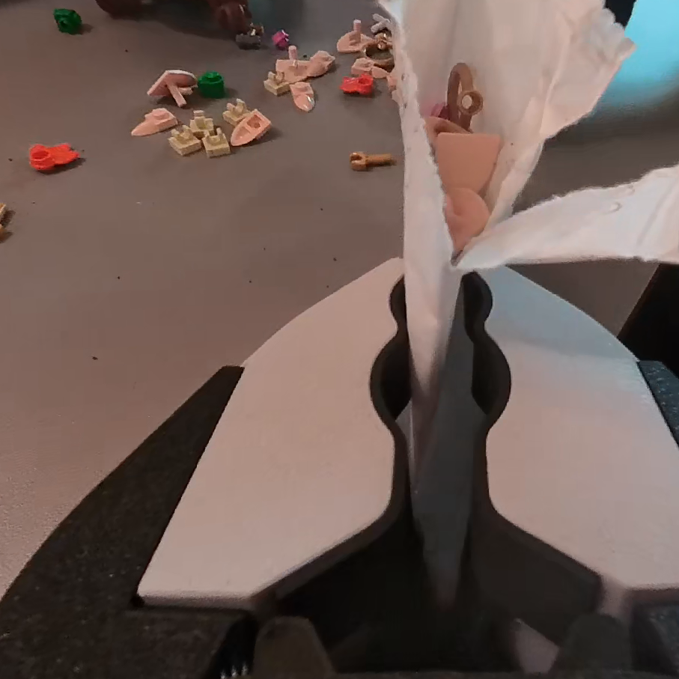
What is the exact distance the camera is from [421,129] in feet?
0.320

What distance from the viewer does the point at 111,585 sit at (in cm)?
7.2

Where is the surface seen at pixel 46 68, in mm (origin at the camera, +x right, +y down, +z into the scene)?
(-113, -112, 264)

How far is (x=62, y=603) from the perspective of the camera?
0.233 feet

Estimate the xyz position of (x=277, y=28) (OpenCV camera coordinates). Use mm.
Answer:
(-25, -148, 284)

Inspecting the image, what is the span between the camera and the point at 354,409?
88mm

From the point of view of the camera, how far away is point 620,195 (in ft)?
0.275

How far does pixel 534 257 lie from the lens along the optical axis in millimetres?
88

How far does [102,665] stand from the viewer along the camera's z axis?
0.213ft

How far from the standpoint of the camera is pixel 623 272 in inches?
7.04

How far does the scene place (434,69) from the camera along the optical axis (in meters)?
0.115
